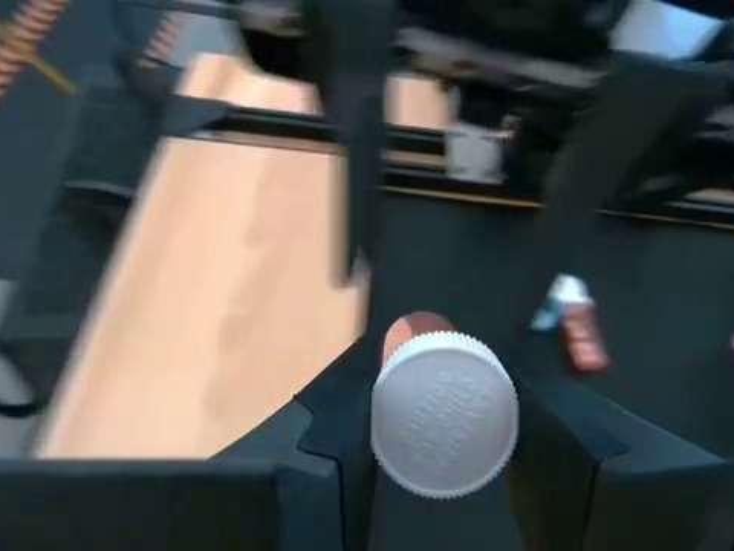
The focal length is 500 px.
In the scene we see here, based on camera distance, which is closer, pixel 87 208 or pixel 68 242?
pixel 87 208

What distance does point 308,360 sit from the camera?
1.196 feet

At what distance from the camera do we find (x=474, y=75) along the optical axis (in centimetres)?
16.5

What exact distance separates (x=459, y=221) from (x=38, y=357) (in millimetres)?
644

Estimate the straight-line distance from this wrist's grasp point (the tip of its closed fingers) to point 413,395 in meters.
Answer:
0.029

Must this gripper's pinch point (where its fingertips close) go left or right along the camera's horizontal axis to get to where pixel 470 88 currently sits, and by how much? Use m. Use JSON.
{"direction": "right", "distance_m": 0.022}

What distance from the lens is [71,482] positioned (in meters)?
0.035

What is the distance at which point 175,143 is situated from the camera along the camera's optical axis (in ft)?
1.528

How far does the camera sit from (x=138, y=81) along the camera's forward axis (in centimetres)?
97.6

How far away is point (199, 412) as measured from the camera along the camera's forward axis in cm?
33.9

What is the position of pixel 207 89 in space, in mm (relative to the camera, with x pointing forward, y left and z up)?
(572, 181, 211)

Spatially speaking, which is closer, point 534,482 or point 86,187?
point 534,482

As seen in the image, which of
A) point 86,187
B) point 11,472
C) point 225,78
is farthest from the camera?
point 225,78

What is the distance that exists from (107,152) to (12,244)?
758mm

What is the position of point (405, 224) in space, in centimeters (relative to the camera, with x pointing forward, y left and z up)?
(49.6, -4.0, 5.1)

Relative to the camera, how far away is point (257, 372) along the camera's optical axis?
357 mm

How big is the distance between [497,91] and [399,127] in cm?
38.8

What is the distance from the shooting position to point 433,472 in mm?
81

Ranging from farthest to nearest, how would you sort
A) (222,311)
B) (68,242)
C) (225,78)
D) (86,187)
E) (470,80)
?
(68,242) > (225,78) > (86,187) > (222,311) > (470,80)

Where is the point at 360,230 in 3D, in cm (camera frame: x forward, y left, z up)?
(13.5, 0.2, 1.2)

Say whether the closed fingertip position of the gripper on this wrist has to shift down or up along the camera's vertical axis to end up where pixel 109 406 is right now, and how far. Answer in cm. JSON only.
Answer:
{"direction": "down", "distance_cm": 6.7}

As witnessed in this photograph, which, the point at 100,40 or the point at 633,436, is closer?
the point at 633,436

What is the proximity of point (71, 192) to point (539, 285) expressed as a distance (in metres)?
0.453

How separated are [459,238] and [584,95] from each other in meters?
0.336

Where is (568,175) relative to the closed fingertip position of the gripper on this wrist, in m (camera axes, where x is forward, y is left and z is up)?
(0.023, -0.039, 0.047)

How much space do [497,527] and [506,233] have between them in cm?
27.4

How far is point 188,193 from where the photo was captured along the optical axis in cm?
43.5
